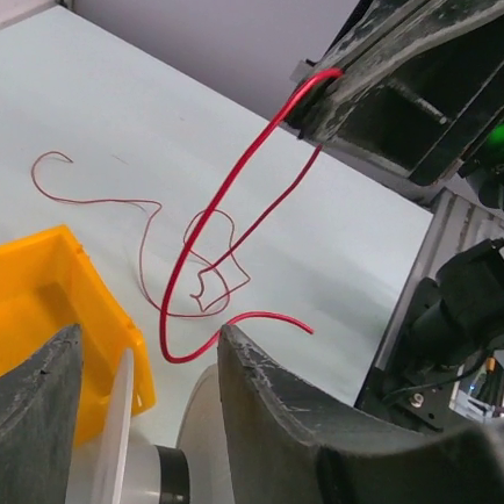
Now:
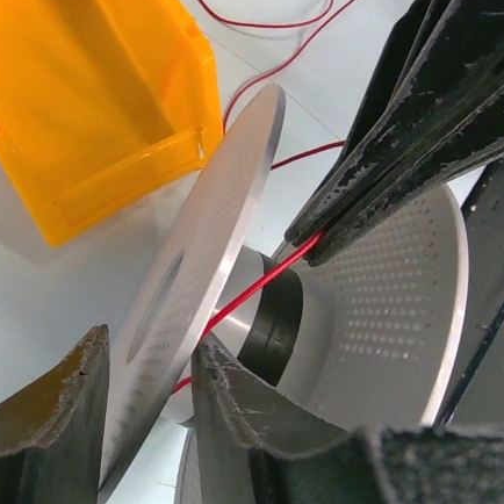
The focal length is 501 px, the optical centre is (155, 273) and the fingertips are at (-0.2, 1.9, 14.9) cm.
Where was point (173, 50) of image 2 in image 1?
[119, 336]
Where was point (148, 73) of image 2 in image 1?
[105, 351]
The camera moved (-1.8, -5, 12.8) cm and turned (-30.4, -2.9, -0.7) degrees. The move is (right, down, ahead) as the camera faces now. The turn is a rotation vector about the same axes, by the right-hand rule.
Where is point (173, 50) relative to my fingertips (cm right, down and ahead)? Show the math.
Same point in image 1: (119, 336)
Lens distortion: small
Without the rotation = (119, 336) rotated by (30.4, 2.9, 0.7) degrees = (144, 58)
Parallax in x = 144 - 173 = -29 px
Pixels from centre = 144 - 155 = -11 px
Depth = (focal length * move right - pixels from centre * move ahead) / parallax = (501 * (-1.8) - (-11) * 12.8) / (-29) = (-901.8 - (-140.8)) / (-29) = -761 / (-29) = 26.2 cm
Right of the camera = (x - centre x) * depth / focal length = (173 - 155) * 26.2 / 501 = 0.9 cm
Down from the camera = (y - centre y) * depth / focal length = (50 - 273) * 26.2 / 501 = -11.7 cm
Offset = (right, down, depth) - fingertips = (0.9, -11.7, 26.2) - (-0.2, 1.9, 14.9) = (1.1, -13.6, 11.3) cm
Would the fingertips close on that exact spot? no
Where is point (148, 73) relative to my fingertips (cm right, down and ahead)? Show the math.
Same point in image 1: (105, 351)
Lens distortion: small, but the parallax is too slight for a reliable depth
Depth ≈ 31.4 cm
Right of the camera = (x - centre x) * depth / focal length = (148 - 155) * 31.4 / 501 = -0.4 cm
Down from the camera = (y - centre y) * depth / focal length = (73 - 273) * 31.4 / 501 = -12.5 cm
Offset = (right, down, depth) - fingertips = (-0.4, -12.5, 31.4) - (-0.2, 1.9, 14.9) = (-0.2, -14.4, 16.5) cm
Would the fingertips close on that exact spot? no
